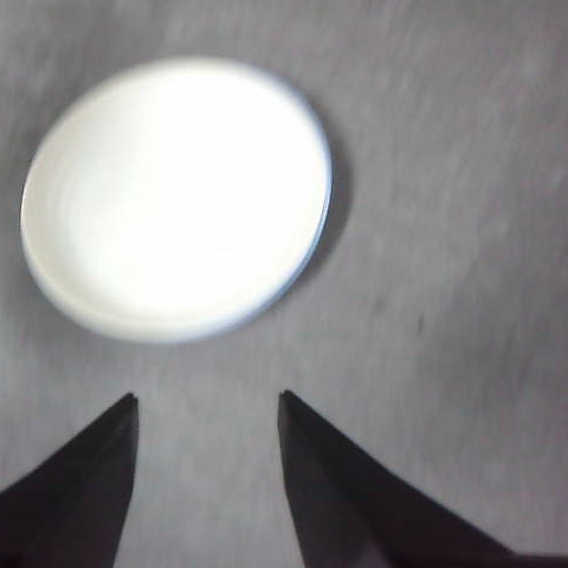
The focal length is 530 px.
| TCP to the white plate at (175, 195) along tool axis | 271 millimetres |
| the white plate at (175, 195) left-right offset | left 22 millimetres |
